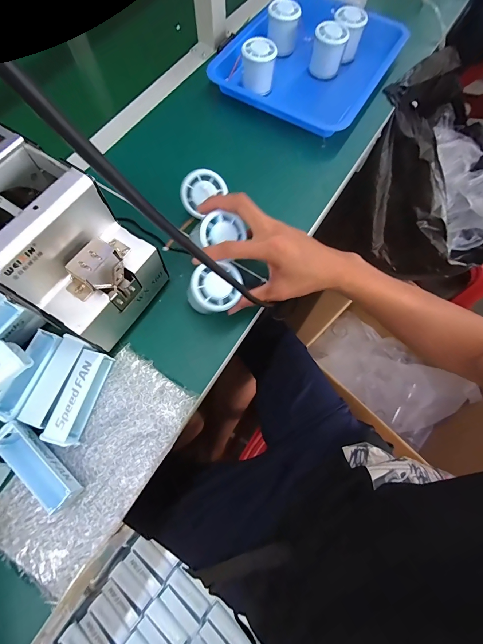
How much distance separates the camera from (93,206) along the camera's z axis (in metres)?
0.29

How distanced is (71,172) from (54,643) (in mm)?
897

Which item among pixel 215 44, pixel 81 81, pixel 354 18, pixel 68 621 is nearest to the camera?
pixel 354 18

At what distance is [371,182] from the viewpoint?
24.03 inches

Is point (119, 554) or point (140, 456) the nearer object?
point (140, 456)

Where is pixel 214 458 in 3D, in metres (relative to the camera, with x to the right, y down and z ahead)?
(-0.072, 0.363, 0.777)

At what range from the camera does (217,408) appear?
0.81m

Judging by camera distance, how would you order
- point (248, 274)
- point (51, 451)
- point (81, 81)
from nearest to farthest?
point (51, 451) → point (248, 274) → point (81, 81)

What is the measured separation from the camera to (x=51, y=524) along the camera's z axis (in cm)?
29.8

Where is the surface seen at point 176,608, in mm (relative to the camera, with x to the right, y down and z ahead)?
(-139, 611, 622)

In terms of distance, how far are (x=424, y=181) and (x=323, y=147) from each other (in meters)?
0.23

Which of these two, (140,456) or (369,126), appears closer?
(140,456)

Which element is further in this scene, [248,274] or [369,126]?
[369,126]

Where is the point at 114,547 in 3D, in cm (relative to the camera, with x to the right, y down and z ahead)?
(-28.0, 49.7, 64.3)

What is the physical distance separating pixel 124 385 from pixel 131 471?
0.309 feet

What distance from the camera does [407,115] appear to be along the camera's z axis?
51.9 centimetres

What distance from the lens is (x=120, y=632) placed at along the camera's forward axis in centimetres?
60.6

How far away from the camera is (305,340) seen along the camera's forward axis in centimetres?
93.3

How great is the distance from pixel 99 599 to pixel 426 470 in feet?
2.37

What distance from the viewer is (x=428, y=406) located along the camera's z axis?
3.034 ft

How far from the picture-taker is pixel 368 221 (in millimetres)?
668

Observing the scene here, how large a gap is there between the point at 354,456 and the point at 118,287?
0.42 metres

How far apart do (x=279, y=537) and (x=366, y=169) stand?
2.198ft
